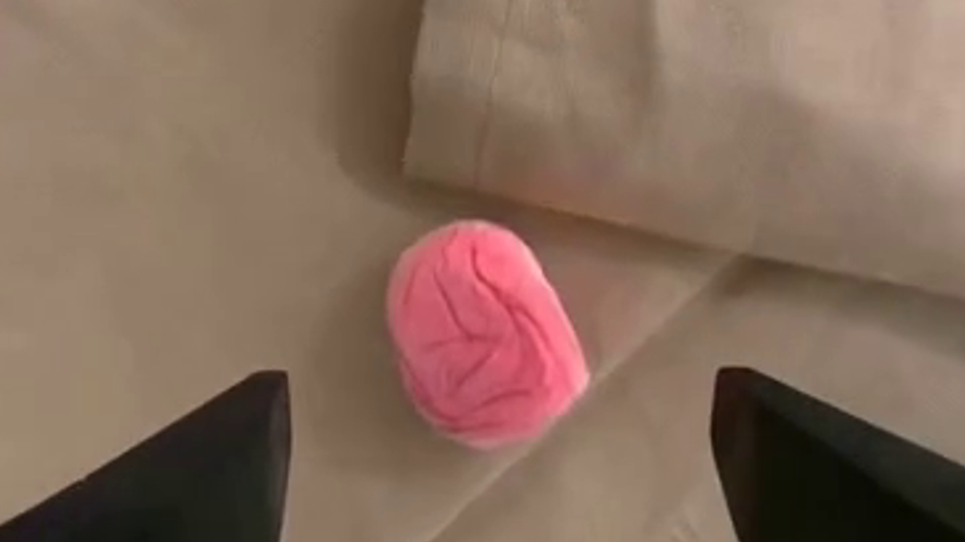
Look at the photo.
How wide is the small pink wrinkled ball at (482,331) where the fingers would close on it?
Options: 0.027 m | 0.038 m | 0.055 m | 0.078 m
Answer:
0.027 m
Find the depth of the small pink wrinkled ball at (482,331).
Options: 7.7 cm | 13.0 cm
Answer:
13.0 cm
